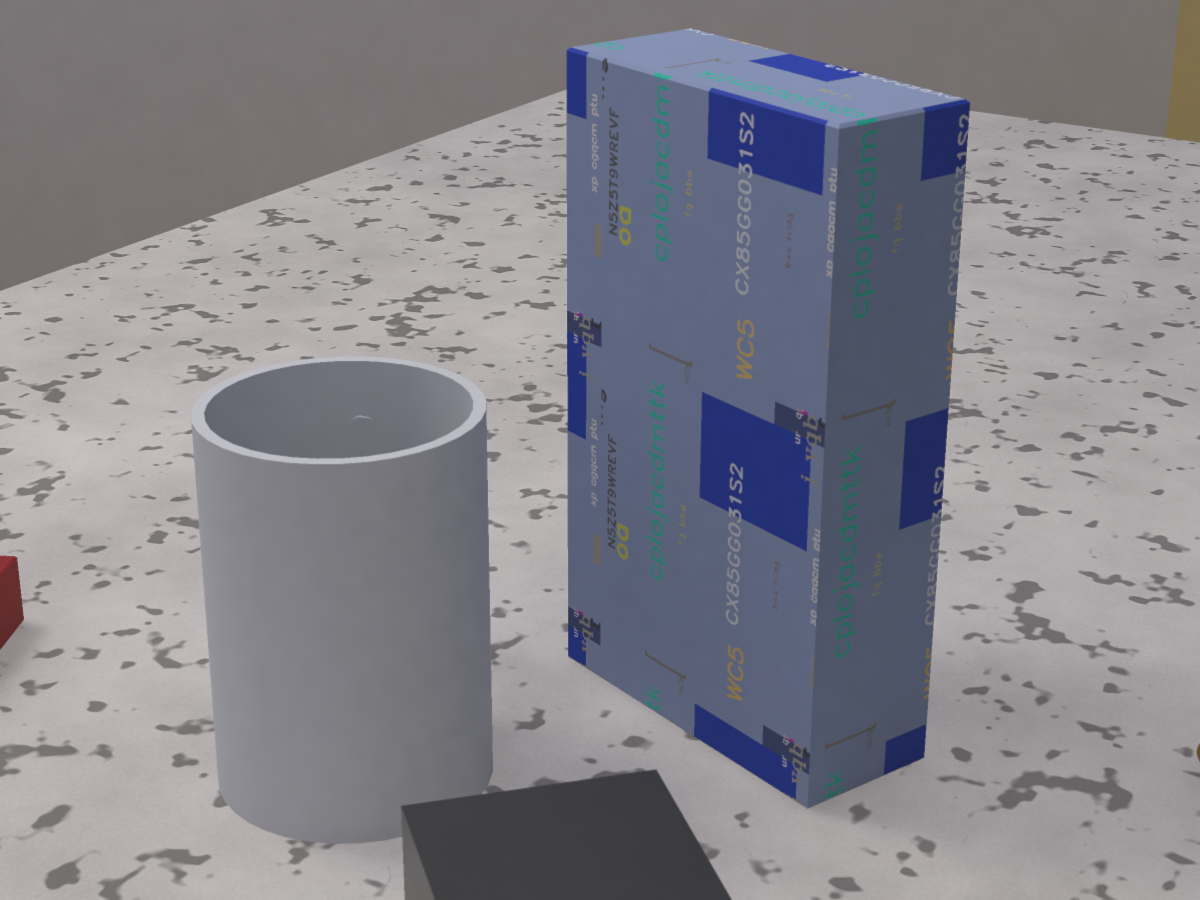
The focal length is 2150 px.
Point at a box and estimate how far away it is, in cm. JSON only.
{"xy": [760, 396], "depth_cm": 49.1}
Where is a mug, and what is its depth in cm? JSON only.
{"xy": [345, 592], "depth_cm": 47.5}
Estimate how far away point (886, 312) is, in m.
0.476
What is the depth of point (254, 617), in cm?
48.2
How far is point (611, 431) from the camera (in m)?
0.542
